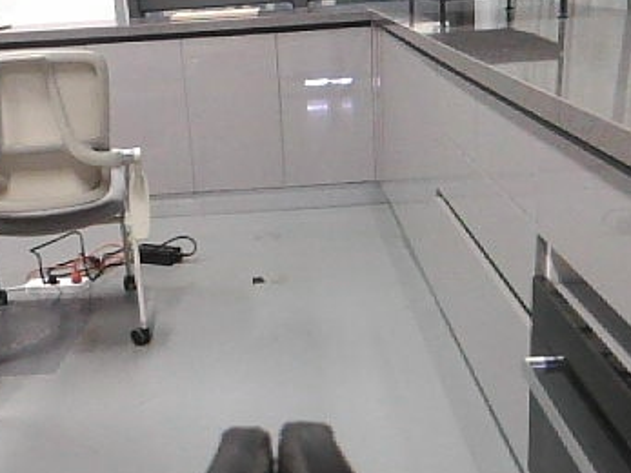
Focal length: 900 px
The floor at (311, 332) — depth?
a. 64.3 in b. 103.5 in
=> b.
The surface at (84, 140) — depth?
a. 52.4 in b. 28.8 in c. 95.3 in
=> c.
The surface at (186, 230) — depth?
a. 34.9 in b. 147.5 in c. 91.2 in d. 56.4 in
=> b.
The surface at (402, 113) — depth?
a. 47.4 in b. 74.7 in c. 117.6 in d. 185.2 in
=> c.
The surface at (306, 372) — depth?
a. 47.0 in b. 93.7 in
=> b.
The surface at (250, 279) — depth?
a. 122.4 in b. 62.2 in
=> a.
